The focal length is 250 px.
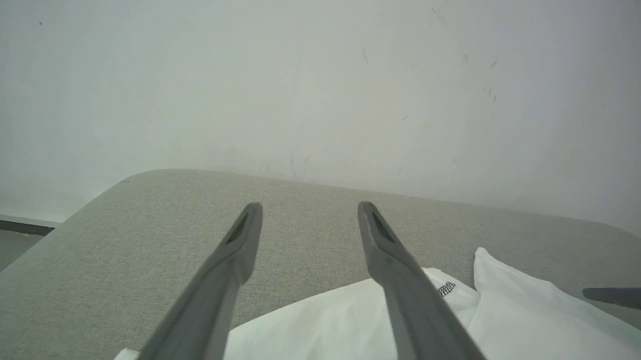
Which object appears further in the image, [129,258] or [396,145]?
[396,145]

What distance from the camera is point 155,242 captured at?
27.8cm

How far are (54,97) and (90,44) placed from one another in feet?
0.55

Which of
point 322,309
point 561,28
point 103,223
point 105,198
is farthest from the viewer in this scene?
point 561,28

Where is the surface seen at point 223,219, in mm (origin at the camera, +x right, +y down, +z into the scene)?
(-124, 58, 325)

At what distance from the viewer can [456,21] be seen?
0.45 m

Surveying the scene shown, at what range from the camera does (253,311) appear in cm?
21.6

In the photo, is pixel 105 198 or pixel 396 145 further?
pixel 396 145

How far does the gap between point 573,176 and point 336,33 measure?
70.1 centimetres

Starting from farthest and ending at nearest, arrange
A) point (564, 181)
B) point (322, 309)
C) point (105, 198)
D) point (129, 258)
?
point (564, 181) > point (105, 198) > point (129, 258) > point (322, 309)

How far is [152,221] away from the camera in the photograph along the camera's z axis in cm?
31.0

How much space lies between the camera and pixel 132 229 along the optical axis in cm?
29.5

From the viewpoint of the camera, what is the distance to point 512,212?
0.47 metres

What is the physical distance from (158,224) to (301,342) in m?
0.23

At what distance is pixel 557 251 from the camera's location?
0.36 metres

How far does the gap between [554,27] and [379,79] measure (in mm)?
349

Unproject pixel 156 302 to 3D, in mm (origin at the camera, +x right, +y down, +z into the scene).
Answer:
(-143, 113, 216)

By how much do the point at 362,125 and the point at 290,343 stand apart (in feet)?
1.47

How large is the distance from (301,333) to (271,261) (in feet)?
0.27

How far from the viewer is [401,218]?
381 mm

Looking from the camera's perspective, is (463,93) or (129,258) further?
(463,93)

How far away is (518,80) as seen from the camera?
0.50 meters

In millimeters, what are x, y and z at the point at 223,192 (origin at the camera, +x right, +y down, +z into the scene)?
(-148, 27, 388)
